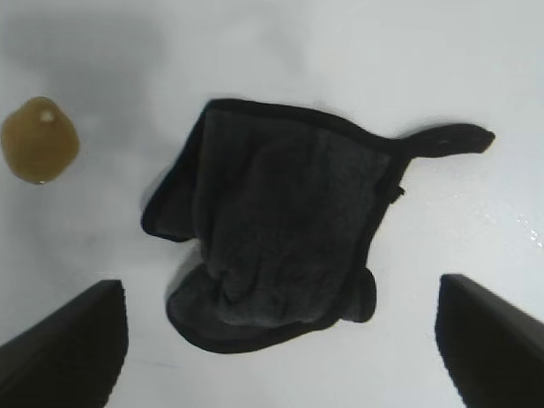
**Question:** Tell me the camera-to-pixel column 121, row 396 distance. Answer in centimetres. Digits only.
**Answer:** 25.0

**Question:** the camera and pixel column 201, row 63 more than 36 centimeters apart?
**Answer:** no

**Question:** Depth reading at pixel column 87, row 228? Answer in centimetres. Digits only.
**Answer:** 24.8

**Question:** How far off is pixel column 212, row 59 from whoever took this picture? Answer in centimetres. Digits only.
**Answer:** 23.7

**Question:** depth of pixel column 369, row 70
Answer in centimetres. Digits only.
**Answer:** 23.0

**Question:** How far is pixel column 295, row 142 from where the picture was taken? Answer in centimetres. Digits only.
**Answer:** 22.8

